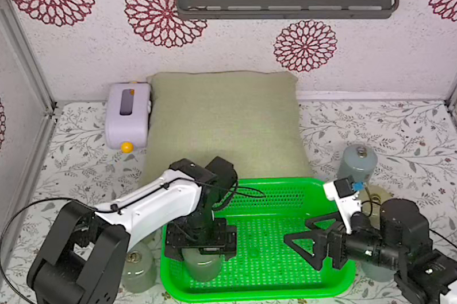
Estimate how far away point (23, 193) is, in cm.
109.4
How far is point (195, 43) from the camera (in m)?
1.140
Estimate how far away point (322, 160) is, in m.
1.118
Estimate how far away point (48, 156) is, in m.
1.127
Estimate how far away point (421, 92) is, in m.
1.263
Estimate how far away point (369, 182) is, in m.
1.062
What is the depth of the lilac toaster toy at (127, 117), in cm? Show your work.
Endpoints: (104, 117), (150, 117)
True size: about 11.6 cm
Apparent size = 150 - 104 = 46 px
Focal length: about 430 px
Distance = focal length * true size / apparent size = 430 * 11.6 / 46 = 108.4 cm
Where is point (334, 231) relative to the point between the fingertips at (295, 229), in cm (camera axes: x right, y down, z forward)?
5.1, -1.5, -9.0
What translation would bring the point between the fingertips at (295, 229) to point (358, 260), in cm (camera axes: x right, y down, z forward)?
9.4, 3.4, -7.8
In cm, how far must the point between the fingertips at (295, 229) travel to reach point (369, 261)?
14.5
